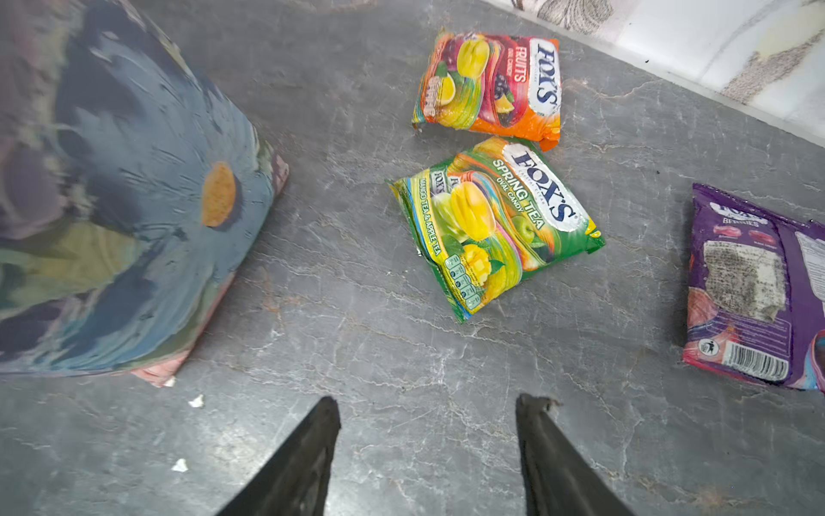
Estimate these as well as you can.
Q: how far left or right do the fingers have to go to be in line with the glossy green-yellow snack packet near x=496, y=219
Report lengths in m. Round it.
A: Right: 0.06 meters
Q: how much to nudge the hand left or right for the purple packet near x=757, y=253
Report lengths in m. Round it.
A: Right: 0.27 meters
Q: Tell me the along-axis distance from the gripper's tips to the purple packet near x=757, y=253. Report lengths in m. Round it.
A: 0.15 meters
